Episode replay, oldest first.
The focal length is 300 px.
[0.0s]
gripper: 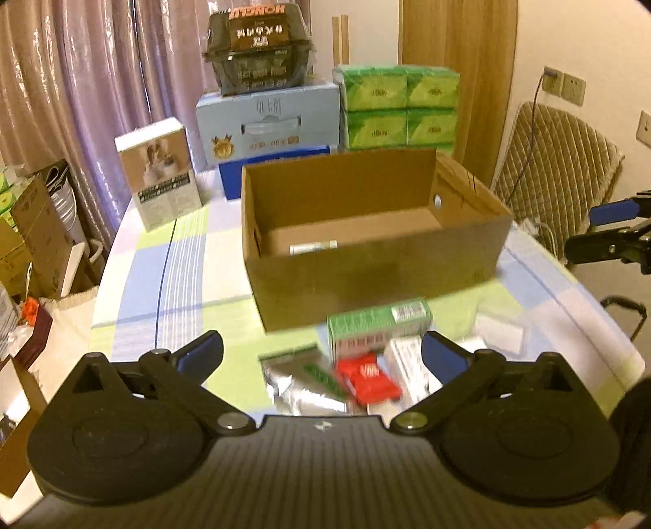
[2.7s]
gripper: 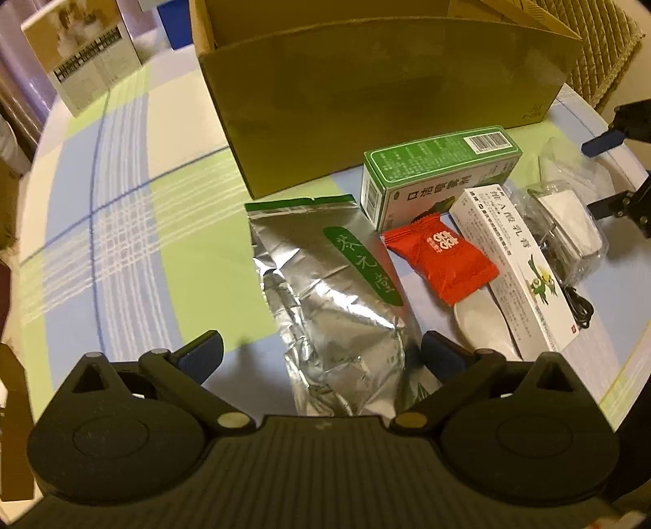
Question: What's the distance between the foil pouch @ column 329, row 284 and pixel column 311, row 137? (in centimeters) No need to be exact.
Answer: 11cm

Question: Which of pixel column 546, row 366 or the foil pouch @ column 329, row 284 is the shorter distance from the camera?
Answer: pixel column 546, row 366

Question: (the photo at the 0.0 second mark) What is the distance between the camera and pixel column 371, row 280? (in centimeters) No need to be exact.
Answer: 34cm

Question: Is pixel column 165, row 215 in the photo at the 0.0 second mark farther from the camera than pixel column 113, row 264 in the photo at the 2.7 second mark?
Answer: yes

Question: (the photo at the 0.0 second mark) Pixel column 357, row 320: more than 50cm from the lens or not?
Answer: no

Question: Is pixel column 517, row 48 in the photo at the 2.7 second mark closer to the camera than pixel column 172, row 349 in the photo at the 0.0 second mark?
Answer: yes

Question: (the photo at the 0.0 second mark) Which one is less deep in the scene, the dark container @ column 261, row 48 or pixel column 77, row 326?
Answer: the dark container @ column 261, row 48

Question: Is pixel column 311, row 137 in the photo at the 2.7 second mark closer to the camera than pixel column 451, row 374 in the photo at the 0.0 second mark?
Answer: no

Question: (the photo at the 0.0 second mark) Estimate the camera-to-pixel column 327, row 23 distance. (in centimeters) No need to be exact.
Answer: 98cm

